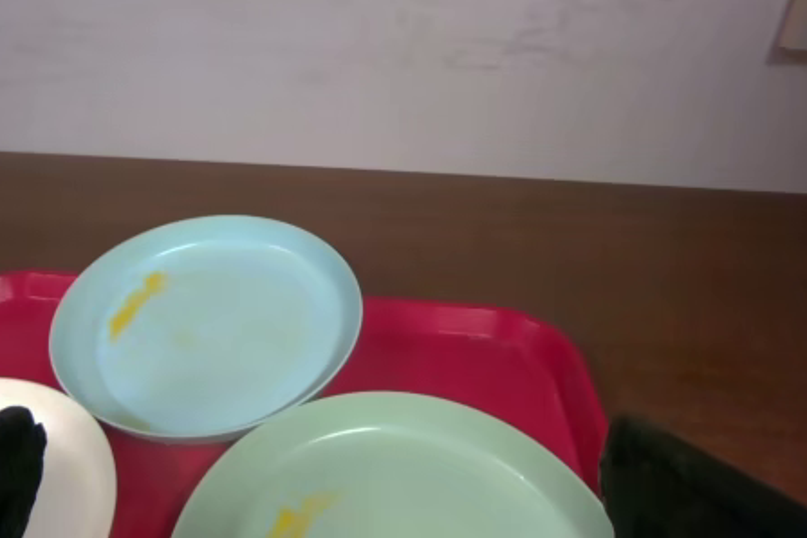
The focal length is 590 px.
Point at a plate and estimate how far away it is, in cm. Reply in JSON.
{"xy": [378, 472], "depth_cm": 28.2}
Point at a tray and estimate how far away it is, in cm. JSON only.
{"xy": [481, 356], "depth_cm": 36.3}
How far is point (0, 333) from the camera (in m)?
0.384
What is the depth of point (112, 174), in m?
0.611
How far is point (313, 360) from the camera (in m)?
0.347
